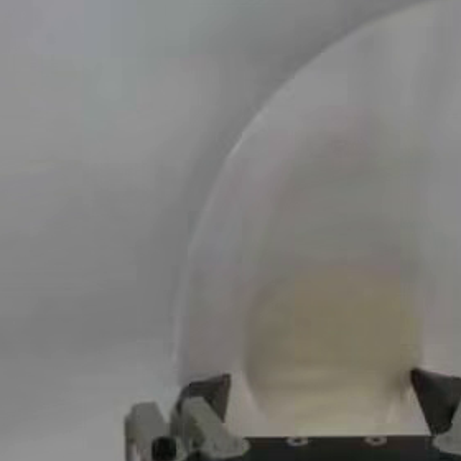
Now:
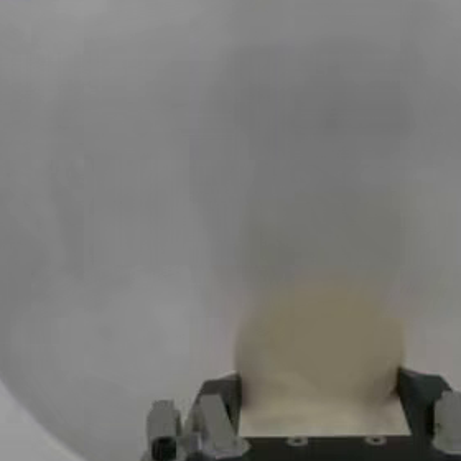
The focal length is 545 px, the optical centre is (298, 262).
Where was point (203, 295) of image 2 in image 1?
hidden
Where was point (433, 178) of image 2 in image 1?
out of view
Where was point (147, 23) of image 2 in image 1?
[359, 209]
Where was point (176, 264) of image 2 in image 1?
[372, 422]
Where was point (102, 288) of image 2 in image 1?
hidden
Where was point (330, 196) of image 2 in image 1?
out of view
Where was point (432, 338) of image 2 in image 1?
out of view
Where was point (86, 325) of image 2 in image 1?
out of view
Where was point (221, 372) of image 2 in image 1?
out of view
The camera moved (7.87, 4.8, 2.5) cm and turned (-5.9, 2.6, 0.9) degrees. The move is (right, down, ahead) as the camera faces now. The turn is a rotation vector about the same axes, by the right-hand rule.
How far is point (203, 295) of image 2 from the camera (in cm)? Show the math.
In image 1: hidden, so can't triangulate
Depth ≈ 24.7 cm
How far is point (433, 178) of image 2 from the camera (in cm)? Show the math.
In image 1: out of view, so can't triangulate
Depth ≈ 26.4 cm
